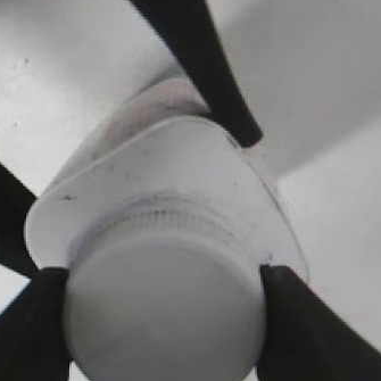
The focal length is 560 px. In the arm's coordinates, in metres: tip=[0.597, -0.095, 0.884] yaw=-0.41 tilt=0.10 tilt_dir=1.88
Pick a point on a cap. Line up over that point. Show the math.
Cap: at (162, 321)
Going straight down, the gripper lands at: (165, 309)
Gap right in the image: about 0.001 m
Gap up in the image: about 0.009 m (measured parallel to the ground, though from here the point appears below the landing spot)
Image right, in the arm's axes = (cos(yaw), sin(yaw)) = (cos(-0.41), sin(-0.41)) = (0.917, -0.399)
Image up, in the arm's axes = (-sin(yaw), cos(yaw)) = (0.399, 0.917)
Move = gap right * image right + gap up * image up = 0.001 * (0.917, -0.399) + 0.009 * (0.399, 0.917) = (0.005, 0.008) m
New position = tip + move = (0.597, -0.095) + (0.005, 0.008) = (0.602, -0.087) m
Length of the move = sqrt(0.005^2 + 0.008^2) = 0.009 m
Already lined up (within 0.02 m)? 0.009 < 0.02, so yes
